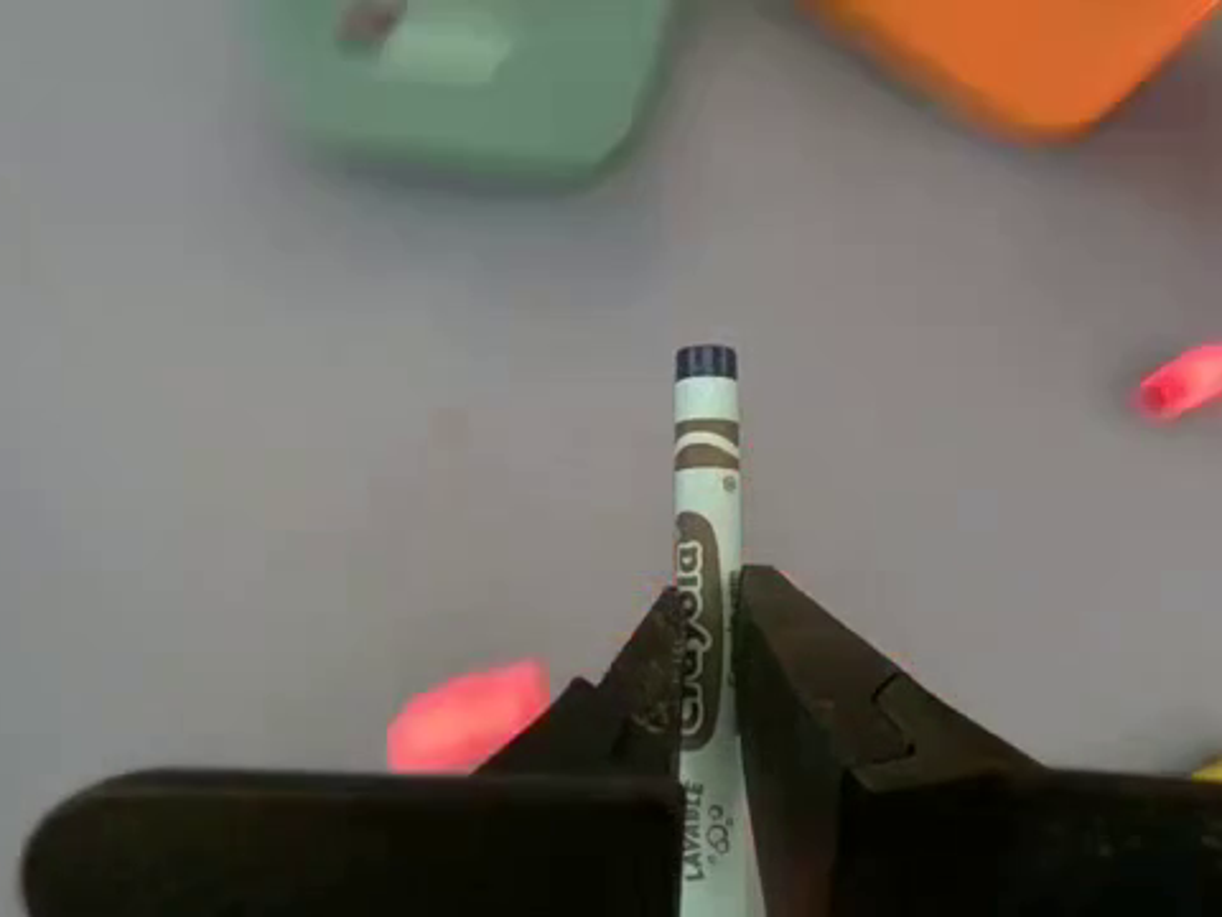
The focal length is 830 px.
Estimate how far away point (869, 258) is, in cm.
19.9
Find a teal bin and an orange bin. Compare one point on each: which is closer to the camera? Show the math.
Teal bin: at (492, 87), depth ≈ 17.1 cm
Orange bin: at (1034, 64), depth ≈ 20.2 cm
Compare the depths: 17.1 < 20.2
Answer: teal bin
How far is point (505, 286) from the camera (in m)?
0.186
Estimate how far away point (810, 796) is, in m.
0.062
